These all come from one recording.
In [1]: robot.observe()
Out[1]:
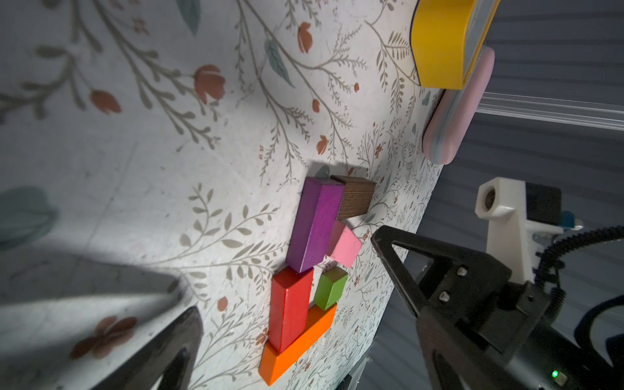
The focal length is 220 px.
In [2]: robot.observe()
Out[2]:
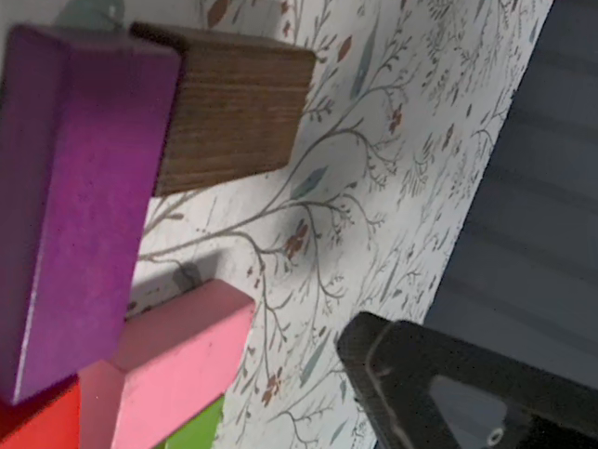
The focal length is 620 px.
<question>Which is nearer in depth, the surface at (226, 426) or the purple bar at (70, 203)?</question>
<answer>The purple bar at (70, 203).</answer>
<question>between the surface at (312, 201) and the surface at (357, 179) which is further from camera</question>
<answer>The surface at (357, 179).</answer>
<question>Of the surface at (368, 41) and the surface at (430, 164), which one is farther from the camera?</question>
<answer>The surface at (430, 164).</answer>
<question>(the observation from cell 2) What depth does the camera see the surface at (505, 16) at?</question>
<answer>Around 17.0 inches.</answer>
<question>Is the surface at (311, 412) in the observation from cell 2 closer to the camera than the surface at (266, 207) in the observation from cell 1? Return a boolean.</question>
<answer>False</answer>
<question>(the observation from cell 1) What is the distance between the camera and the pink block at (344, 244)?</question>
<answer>Around 7.2 inches.</answer>
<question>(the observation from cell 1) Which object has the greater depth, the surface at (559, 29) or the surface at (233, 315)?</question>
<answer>The surface at (559, 29).</answer>
